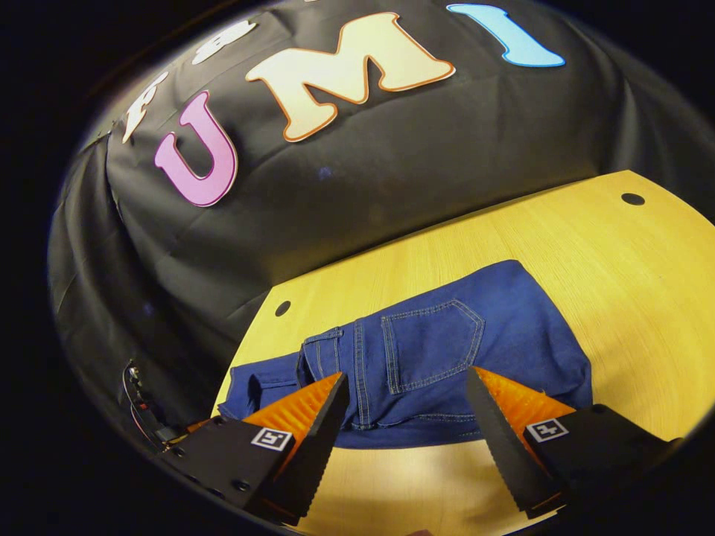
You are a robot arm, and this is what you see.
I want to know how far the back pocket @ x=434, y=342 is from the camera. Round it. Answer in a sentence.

The distance between the camera and the back pocket @ x=434, y=342 comes out to 0.25 m.

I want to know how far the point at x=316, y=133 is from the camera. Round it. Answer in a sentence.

The distance between the camera and the point at x=316, y=133 comes out to 0.39 m.

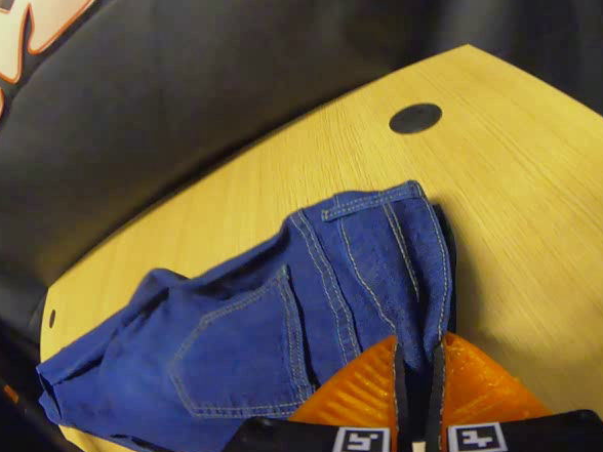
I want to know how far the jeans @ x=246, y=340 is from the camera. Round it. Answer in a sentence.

The distance between the camera and the jeans @ x=246, y=340 comes out to 0.21 m.

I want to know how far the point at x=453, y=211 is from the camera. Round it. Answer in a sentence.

The distance between the camera and the point at x=453, y=211 comes out to 0.21 m.

